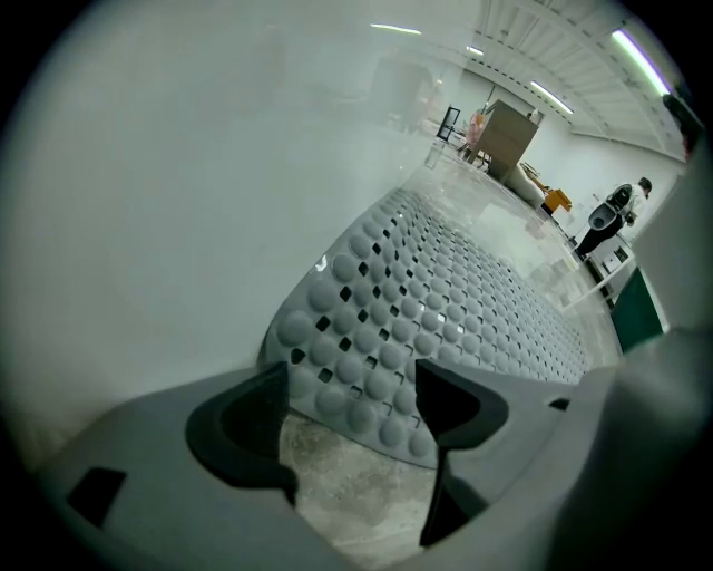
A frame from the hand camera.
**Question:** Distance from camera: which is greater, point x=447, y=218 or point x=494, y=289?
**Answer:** point x=447, y=218

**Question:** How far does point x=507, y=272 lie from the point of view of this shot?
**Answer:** about 272 mm

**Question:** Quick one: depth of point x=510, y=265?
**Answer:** about 294 mm

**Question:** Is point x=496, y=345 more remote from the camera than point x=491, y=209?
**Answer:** no

